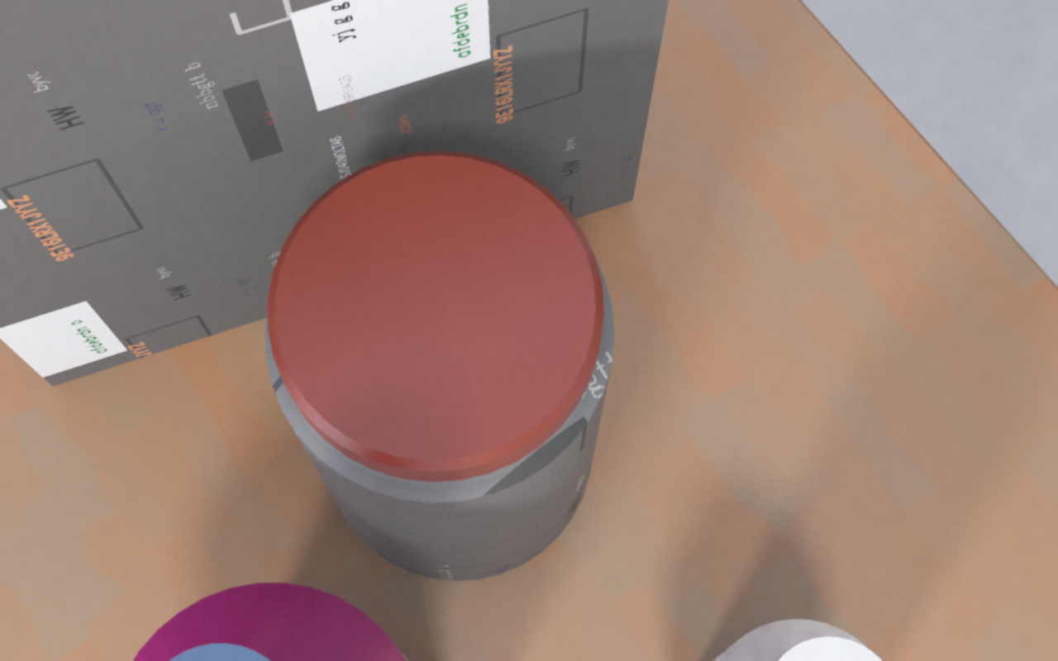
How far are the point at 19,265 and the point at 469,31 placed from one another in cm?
13.3

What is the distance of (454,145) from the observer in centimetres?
42.9

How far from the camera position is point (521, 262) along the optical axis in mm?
353

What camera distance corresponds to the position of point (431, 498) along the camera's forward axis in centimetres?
35.7

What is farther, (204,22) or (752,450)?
(752,450)

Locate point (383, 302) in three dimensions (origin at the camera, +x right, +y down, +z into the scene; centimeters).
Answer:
(-3.2, -0.6, 35.0)

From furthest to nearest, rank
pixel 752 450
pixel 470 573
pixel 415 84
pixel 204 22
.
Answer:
pixel 752 450 > pixel 470 573 > pixel 415 84 > pixel 204 22

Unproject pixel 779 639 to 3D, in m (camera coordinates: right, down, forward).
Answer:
(0.059, 0.073, 0.377)

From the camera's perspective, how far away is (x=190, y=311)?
478 mm

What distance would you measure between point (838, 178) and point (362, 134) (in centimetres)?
18.5

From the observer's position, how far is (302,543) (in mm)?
485

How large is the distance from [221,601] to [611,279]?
0.20m

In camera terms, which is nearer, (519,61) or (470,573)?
(519,61)

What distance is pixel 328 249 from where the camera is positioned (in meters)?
0.35

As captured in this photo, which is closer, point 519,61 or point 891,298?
point 519,61

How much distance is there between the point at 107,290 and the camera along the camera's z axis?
44.2 cm

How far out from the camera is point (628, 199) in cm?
51.5

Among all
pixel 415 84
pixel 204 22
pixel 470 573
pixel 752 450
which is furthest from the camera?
pixel 752 450

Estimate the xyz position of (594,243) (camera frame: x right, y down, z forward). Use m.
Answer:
(0.021, -0.028, 0.514)

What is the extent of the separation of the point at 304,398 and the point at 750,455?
0.19m

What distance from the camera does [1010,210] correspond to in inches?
60.08

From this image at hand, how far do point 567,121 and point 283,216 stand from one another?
0.268ft

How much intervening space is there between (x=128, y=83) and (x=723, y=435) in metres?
0.23
